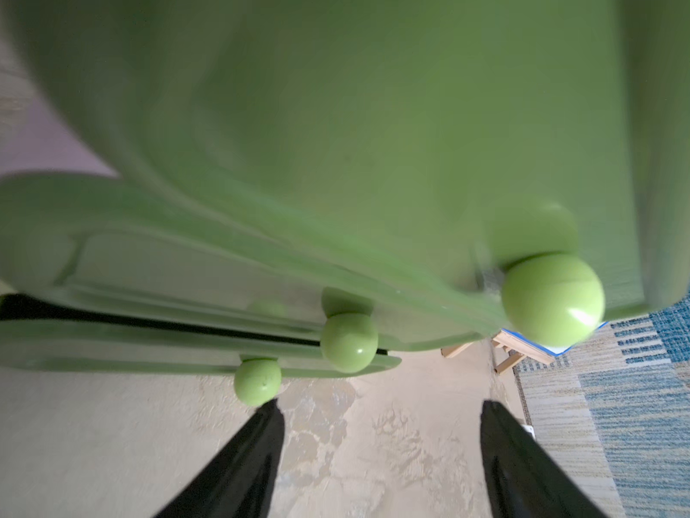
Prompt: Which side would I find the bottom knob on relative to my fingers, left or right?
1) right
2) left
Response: 2)

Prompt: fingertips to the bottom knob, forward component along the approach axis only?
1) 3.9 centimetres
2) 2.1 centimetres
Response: 1)

